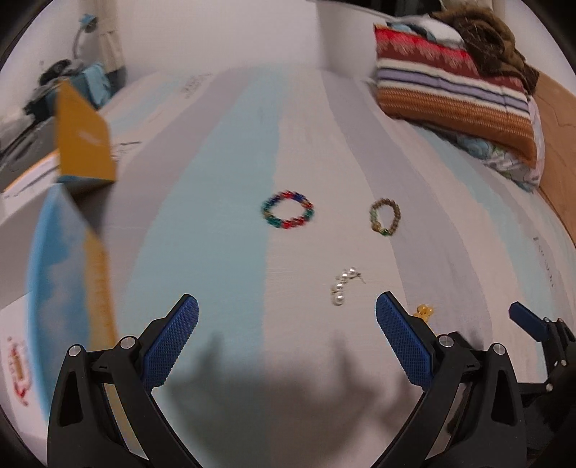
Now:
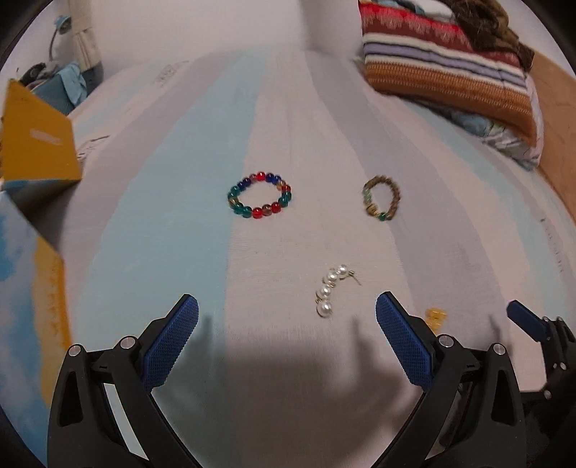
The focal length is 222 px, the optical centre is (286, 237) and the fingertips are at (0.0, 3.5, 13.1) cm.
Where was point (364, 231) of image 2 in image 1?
[369, 243]
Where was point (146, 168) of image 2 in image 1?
[184, 177]
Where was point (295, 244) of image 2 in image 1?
[316, 250]
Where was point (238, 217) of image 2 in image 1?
[271, 227]
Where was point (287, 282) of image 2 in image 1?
[310, 279]
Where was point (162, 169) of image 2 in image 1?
[199, 179]
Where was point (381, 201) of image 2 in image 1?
[385, 219]
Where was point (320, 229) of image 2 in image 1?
[335, 240]
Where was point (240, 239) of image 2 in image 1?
[273, 245]
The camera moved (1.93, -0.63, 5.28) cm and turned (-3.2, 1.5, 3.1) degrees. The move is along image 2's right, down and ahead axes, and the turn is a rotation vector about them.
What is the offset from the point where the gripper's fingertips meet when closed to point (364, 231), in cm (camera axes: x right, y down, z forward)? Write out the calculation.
Match in image 1: (369, 243)
Lens distortion: small
With the camera's turn undone = (369, 243) rotated by (3.2, -1.5, -3.1) degrees = (362, 226)
Parallax in y = 226 - 231 = -5 px, too small to triangulate
Estimated depth ≈ 20.1 cm
Right of the camera ≈ 7.4 cm
Down from the camera ≈ -0.6 cm
From the fingertips = (right, down, depth) - fingertips = (7.4, -0.6, 20.1) - (0.0, 3.5, 13.1) = (7.4, -4.1, 7.0) cm
Between the fingers? no
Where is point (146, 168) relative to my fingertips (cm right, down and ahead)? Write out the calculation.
Match in image 1: (184, 177)
Lens distortion: too large to triangulate
Estimated depth ≈ 25.0 cm
Right of the camera ≈ -19.1 cm
Down from the camera ≈ -9.4 cm
From the fingertips = (right, down, depth) - fingertips = (-19.1, -9.4, 25.0) - (0.0, 3.5, 13.1) = (-19.1, -12.9, 11.9) cm
Between the fingers? no
